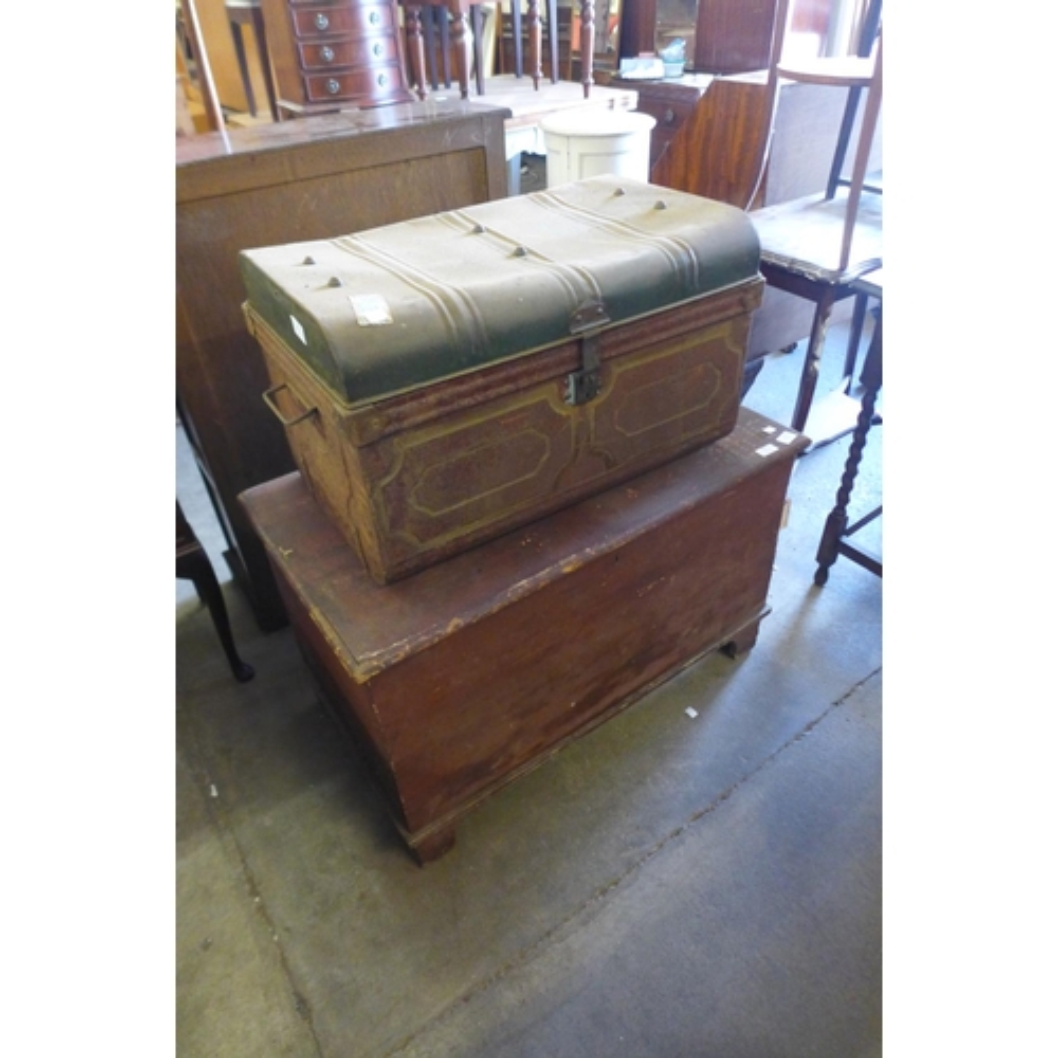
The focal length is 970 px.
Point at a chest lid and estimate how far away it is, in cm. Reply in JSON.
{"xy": [494, 282], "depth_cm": 130.1}
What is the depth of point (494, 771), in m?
1.61
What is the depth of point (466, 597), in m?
1.39
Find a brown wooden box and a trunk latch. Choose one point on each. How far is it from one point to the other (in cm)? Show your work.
Brown wooden box: pixel (530, 618), depth ≈ 147.0 cm
Trunk latch: pixel (589, 354), depth ≈ 137.5 cm
Difference in the image plane ≈ 39.5 cm
Depth difference = 147.0 - 137.5 = 9.5 cm
Distance = √(difference in the image plane² + depth difference²) = √(39.5² + 9.5²) = 40.6 cm
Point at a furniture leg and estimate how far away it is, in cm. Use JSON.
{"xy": [214, 604], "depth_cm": 182.5}
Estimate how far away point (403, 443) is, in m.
1.28
